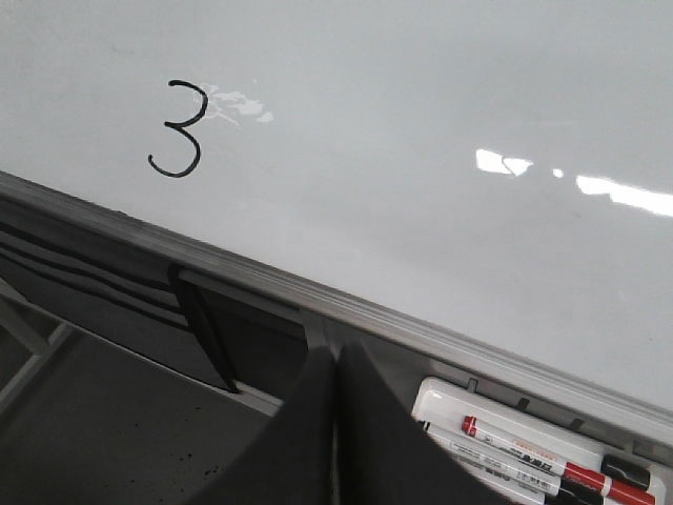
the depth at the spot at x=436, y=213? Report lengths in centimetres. ~29.4 cm.
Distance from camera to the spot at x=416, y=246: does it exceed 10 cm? Yes.
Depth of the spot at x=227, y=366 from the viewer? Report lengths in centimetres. ~65.3 cm.
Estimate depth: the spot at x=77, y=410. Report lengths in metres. ~1.178 m.
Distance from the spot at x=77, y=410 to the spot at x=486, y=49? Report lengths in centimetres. ~123.1 cm.
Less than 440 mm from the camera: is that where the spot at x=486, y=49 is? Yes.
